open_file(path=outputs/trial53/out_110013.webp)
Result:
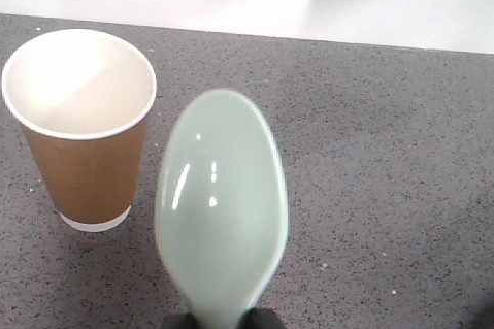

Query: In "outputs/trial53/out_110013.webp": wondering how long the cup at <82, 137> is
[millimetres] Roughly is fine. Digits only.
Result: 125
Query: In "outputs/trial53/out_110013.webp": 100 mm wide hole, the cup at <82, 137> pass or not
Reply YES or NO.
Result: YES
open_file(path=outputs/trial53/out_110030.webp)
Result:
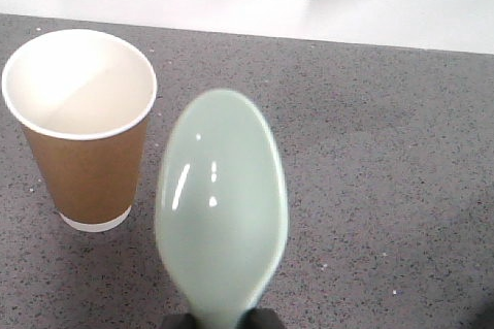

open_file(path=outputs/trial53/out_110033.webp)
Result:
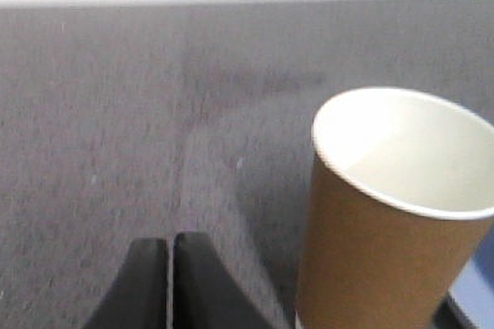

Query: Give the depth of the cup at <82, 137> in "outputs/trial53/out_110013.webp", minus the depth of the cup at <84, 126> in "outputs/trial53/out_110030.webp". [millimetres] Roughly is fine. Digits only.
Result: -84
